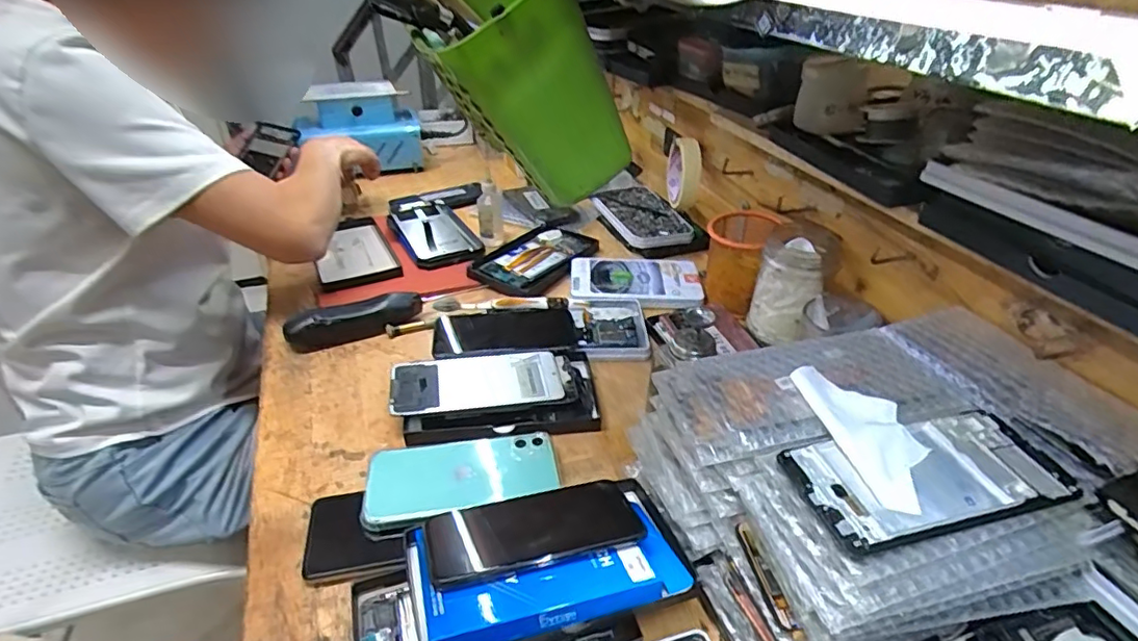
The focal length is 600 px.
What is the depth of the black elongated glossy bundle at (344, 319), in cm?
65.7
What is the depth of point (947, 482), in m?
0.340
